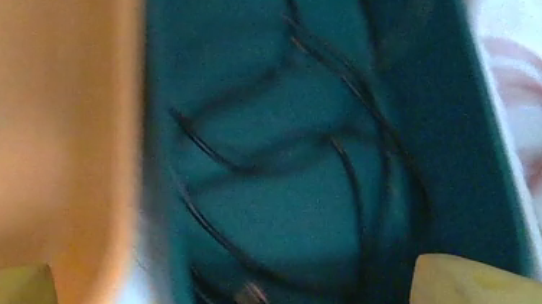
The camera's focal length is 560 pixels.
To push the orange tray at (41, 28) off the farther of the photo's left and right edges, which side of it do I poke, right or left?
Left.
To hide the part of the orange tray at (41, 28), which half of the photo should you cover, the right or left?
Left.
